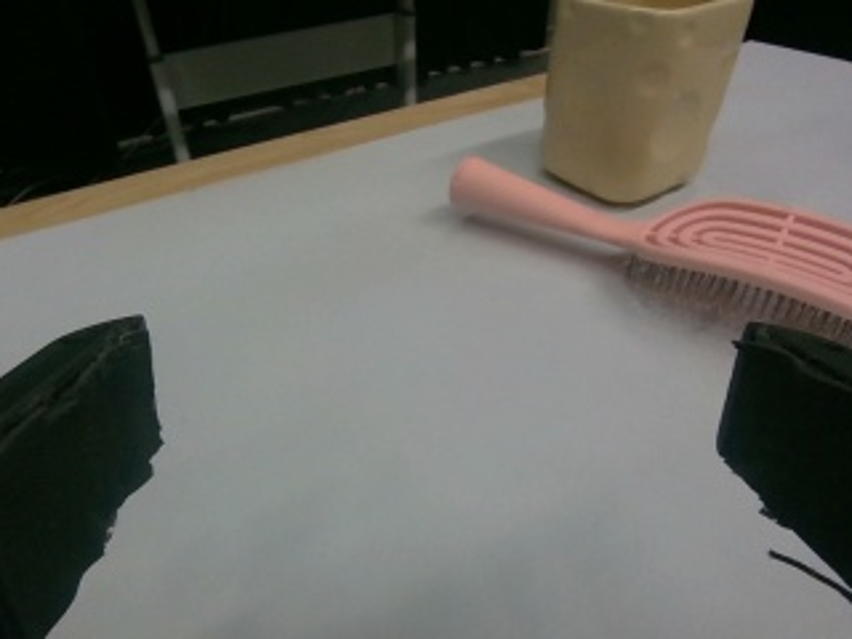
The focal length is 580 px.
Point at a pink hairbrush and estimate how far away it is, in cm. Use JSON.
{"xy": [757, 259], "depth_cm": 25.2}
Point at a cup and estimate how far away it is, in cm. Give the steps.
Position in the image: (642, 51)
Endpoints: (546, 89), (719, 104)
Apparent size = √((719 − 546)² + (104 − 89)²) = 174 px
True size ≈ 9.7 cm
Depth = focal length × true size / apparent size = 580 × 9.7 / 174 = 32.3 cm
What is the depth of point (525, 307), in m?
0.285
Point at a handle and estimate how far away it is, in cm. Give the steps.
Position in the image: (491, 193)
Endpoints: (452, 177), (637, 239)
Apparent size = √((637 − 452)² + (239 − 177)²) = 195 px
True size ≈ 10.5 cm
Depth = focal length × true size / apparent size = 580 × 10.5 / 195 = 31.2 cm
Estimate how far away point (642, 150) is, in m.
0.325
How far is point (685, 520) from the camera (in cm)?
19.5
